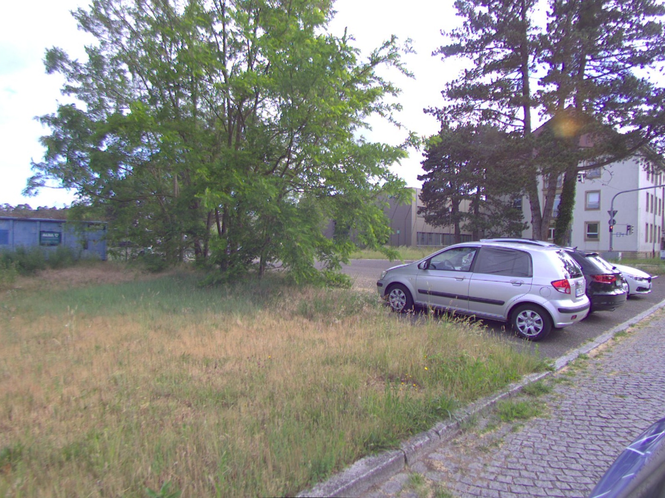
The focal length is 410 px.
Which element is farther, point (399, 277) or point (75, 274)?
point (75, 274)

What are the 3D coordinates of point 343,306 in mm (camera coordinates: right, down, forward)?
(182, 1007, 7593)

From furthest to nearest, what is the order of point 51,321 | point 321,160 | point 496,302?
point 321,160, point 496,302, point 51,321

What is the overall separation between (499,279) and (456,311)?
3.56 ft

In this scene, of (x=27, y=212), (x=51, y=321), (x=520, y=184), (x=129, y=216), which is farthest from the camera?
(x=520, y=184)

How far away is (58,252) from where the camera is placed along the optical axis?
1166 cm

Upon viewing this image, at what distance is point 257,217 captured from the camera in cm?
812

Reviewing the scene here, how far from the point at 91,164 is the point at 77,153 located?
4069mm

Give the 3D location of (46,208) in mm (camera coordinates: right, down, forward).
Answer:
(-10779, -1486, 14932)

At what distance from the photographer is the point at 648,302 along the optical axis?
11.8 meters

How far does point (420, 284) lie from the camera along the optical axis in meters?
8.01

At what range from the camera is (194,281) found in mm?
9196

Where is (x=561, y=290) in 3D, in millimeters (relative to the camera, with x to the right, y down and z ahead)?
(3489, 615, 6533)

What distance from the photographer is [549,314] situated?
261 inches

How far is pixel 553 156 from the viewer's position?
73.3 feet

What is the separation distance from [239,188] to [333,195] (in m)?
2.46

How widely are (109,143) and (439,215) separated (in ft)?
158

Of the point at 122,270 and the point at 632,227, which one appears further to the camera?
the point at 632,227

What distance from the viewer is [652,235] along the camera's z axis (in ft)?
165

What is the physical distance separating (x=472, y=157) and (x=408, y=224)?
37008mm

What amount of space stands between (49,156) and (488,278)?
12098mm

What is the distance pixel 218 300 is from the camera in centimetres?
773

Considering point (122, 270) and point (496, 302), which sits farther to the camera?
point (122, 270)
